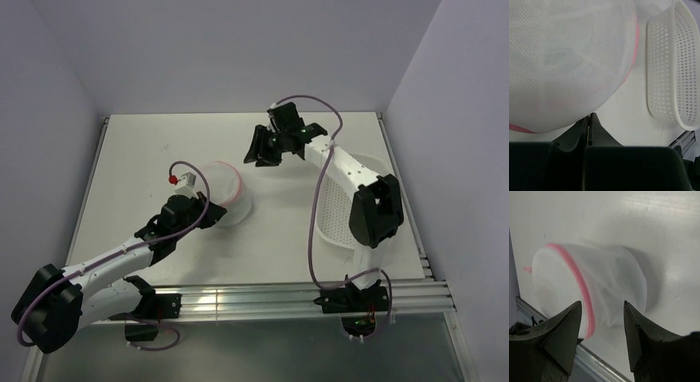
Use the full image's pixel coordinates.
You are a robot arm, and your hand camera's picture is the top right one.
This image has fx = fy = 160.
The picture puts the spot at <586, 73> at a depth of 12.2 cm.
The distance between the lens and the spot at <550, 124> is 12.0 cm.
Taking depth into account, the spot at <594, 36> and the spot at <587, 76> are 3.4 cm apart.
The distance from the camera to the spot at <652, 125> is 45.2 cm.
